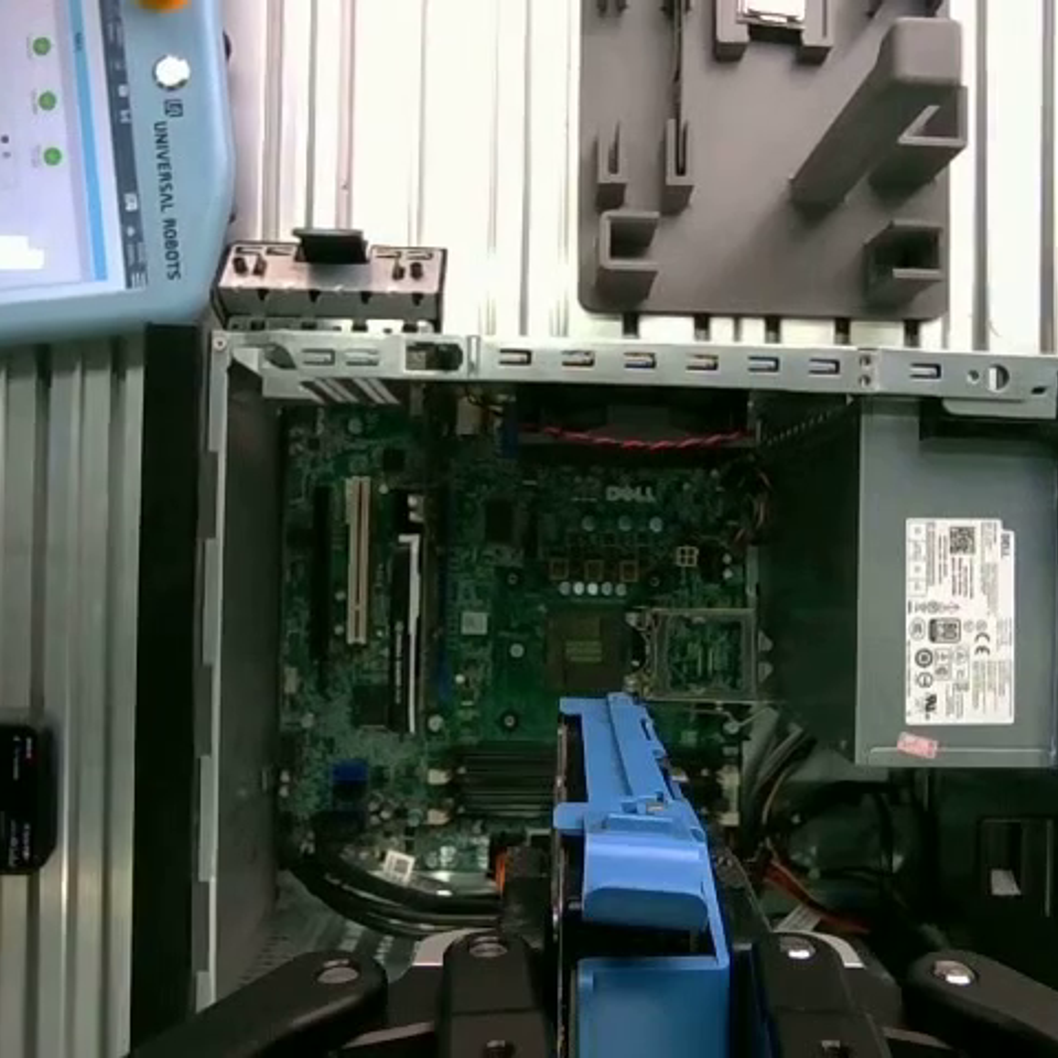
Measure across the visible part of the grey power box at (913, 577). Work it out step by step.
True size ≈ 13.6 cm
Endpoints: (913, 404), (913, 765)
Size in the image = 765 − 404 = 361 px
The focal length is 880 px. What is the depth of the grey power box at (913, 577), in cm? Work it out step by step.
Depth = focal length × true size / size in the image = 880 × 13.6 / 361 = 33.2 cm
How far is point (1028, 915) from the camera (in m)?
0.359
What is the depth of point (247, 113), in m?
0.472
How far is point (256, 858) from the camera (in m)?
0.397
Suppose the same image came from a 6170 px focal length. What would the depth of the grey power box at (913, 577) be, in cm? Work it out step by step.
Depth = focal length × true size / size in the image = 6170 × 13.6 / 361 = 232.4 cm
